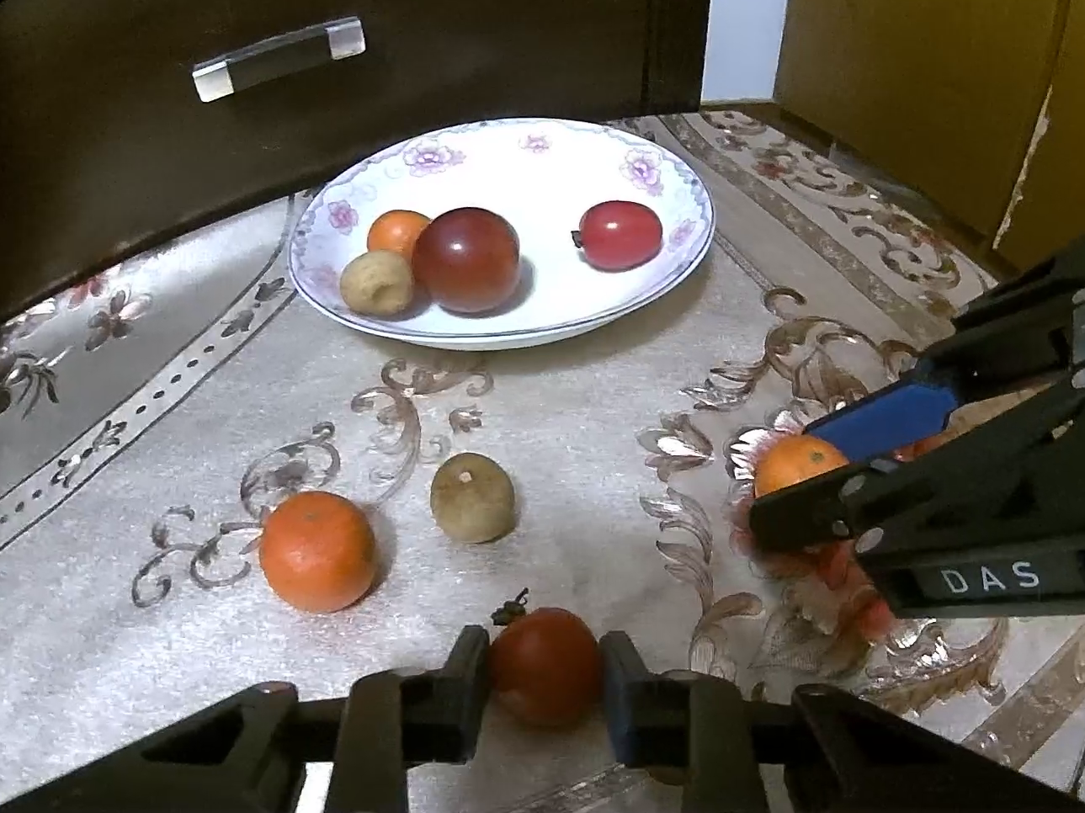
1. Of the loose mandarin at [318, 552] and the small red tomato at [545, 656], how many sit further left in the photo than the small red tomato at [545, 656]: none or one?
one
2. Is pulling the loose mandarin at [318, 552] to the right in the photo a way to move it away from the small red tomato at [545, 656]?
no
